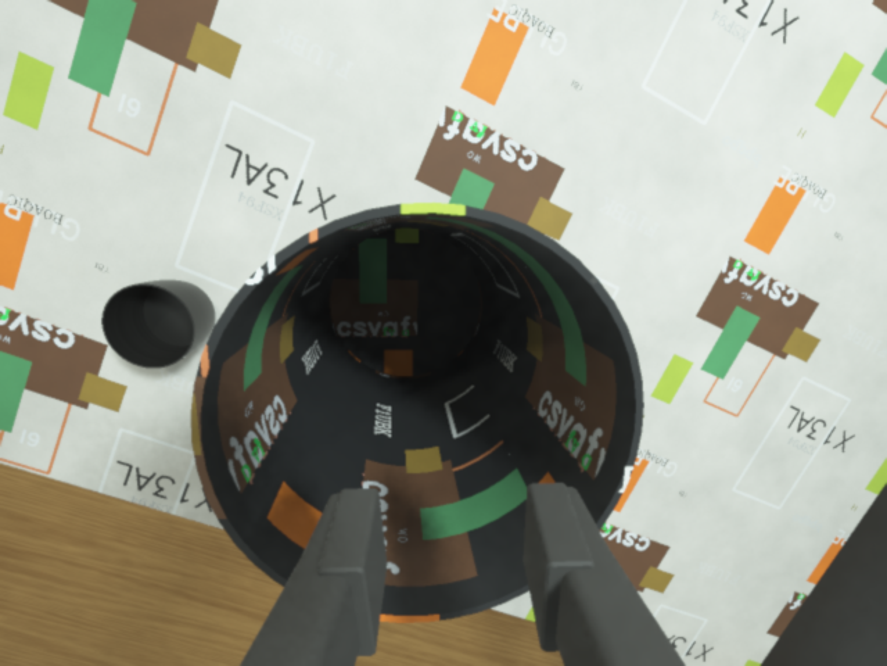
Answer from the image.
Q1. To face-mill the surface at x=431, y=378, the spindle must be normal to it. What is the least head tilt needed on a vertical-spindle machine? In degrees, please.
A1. ~86°

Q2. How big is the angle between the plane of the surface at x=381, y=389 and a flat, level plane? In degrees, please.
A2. ~88°

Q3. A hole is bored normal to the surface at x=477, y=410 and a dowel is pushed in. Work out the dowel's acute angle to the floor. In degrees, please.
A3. ~2°

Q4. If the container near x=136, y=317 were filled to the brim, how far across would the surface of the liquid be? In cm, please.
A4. ~4.9 centimeters

